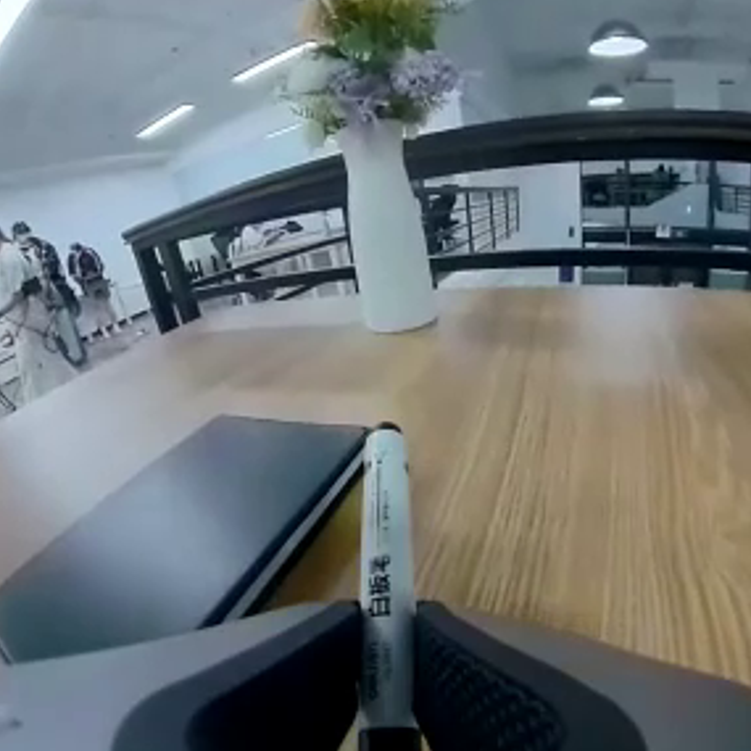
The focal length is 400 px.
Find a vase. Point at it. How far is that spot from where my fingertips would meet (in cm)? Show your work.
Where the fingertips would meet: at (369, 599), depth ≈ 10.7 cm
Vase: at (383, 214), depth ≈ 41.9 cm
Forward = object depth − fingertip depth = 41.9 − 10.7 = 31.2 cm
Right of the fingertips ≈ -0.5 cm
Down from the fingertips ≈ -27.4 cm
Straight-line distance = √(forward² + right² + down²) = √(31.2² + (-0.5)² + (-27.4)²) = 41.5 cm
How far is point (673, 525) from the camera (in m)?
0.160
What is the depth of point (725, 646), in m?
0.106
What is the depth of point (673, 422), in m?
0.225
